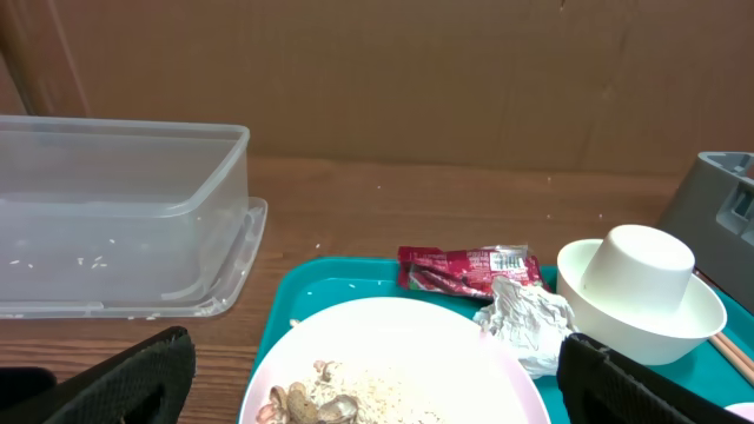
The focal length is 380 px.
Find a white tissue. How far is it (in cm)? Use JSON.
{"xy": [527, 318], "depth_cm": 28.0}
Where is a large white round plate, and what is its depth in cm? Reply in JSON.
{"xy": [398, 333], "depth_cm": 29.3}
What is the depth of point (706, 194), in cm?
40.5
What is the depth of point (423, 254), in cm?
34.9
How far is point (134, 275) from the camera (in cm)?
30.4
